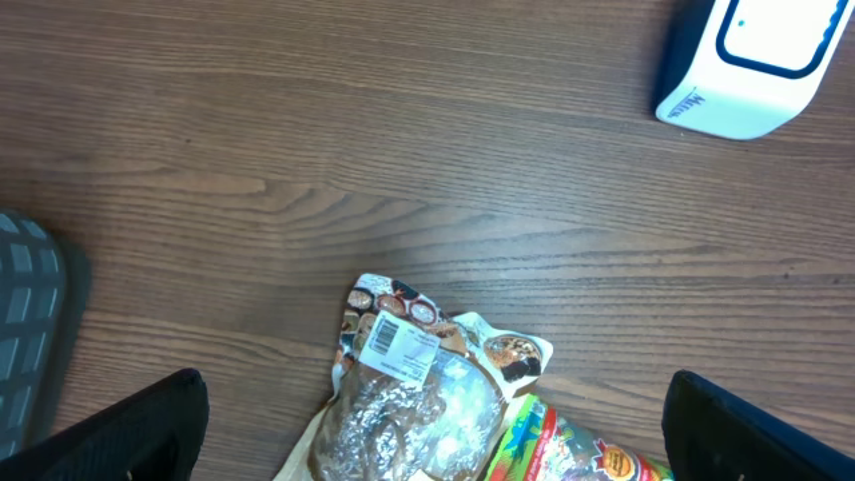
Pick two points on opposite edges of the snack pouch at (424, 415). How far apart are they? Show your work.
True size ≈ 12.7 cm
Edges: (333, 379), (495, 444)
Size in the image = √((495 − 333)² + (444 − 379)²) = 175 px
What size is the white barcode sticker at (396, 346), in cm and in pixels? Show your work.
True size ≈ 4.7 cm
Edges: (370, 335), (431, 363)
Size in the image = √((431 − 370)² + (363 − 335)²) = 67 px
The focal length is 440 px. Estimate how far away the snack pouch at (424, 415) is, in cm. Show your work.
Depth = focal length × true size ÷ size in the image = 440 × 12.7 ÷ 175 = 31.9 cm
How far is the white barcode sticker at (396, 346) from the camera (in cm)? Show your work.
Depth = focal length × true size ÷ size in the image = 440 × 4.7 ÷ 67 = 30.9 cm
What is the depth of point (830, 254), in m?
0.352
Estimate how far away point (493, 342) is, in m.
0.315
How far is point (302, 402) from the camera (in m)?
0.336
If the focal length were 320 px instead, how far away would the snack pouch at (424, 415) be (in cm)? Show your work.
Depth = focal length × true size ÷ size in the image = 320 × 12.7 ÷ 175 = 23.2 cm
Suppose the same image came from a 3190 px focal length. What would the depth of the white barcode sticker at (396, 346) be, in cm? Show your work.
Depth = focal length × true size ÷ size in the image = 3190 × 4.7 ÷ 67 = 223.8 cm
